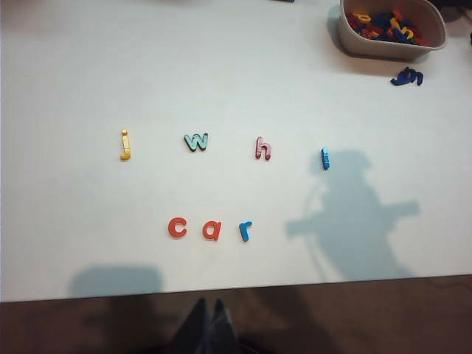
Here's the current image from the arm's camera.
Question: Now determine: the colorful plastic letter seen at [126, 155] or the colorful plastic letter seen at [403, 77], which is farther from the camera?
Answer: colorful plastic letter seen at [403, 77]

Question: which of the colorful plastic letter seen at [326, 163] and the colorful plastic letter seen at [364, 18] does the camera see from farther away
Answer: colorful plastic letter seen at [364, 18]

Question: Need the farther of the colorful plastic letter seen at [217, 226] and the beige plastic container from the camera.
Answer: beige plastic container

